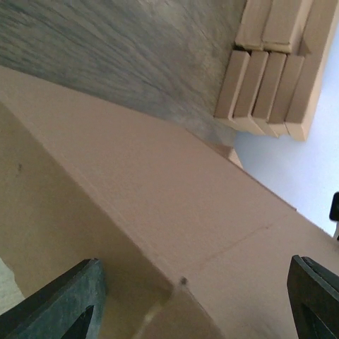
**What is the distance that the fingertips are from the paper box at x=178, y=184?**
The distance separating the paper box at x=178, y=184 from the fingertips is 8 centimetres.

